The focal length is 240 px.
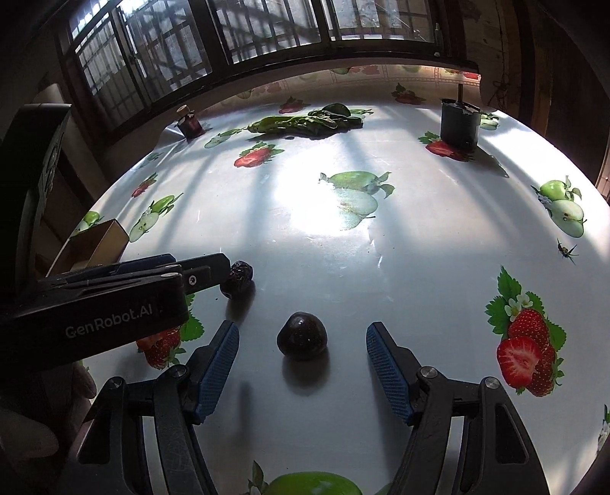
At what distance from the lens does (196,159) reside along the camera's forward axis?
37.3 cm

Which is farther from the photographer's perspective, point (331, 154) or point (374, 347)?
point (331, 154)

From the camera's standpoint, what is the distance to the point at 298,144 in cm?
29.9

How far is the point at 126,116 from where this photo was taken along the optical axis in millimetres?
1224

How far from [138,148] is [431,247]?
1873 millimetres

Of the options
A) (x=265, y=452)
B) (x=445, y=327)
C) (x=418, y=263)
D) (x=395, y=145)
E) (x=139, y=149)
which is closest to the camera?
(x=265, y=452)

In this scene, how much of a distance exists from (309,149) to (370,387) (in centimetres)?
27.8

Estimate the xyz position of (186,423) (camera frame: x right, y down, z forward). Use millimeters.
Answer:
(-34, 47, 50)

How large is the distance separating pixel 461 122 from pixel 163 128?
159.6 centimetres

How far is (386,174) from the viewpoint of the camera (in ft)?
0.701

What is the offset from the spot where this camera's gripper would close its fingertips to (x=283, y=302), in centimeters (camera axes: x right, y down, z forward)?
(-1.3, -1.1, 2.0)

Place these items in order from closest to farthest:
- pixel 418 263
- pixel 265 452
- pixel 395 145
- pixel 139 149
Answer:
pixel 265 452 → pixel 418 263 → pixel 395 145 → pixel 139 149

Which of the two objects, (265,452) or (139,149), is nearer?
(265,452)

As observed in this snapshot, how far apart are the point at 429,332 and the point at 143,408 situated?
0.462 feet

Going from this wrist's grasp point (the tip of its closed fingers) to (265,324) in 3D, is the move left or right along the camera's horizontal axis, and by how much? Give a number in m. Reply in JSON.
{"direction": "left", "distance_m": 0.024}

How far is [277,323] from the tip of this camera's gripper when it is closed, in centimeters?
1.9

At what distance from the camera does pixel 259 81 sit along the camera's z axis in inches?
35.68

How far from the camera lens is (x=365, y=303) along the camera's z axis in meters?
0.136

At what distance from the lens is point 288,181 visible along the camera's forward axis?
0.785ft

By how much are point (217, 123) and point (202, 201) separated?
419 millimetres

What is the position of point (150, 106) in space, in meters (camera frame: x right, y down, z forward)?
(-1.064, -1.104, 1.110)

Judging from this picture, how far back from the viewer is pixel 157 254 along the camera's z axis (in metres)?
0.216

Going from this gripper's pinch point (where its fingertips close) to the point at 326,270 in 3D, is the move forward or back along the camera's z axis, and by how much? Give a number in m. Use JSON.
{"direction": "forward", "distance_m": 0.028}

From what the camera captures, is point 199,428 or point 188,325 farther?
point 188,325

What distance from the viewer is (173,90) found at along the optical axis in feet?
3.486

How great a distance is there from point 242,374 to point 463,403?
0.115m

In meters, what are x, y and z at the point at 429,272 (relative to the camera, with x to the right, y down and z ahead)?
(0.084, 0.006, 0.138)
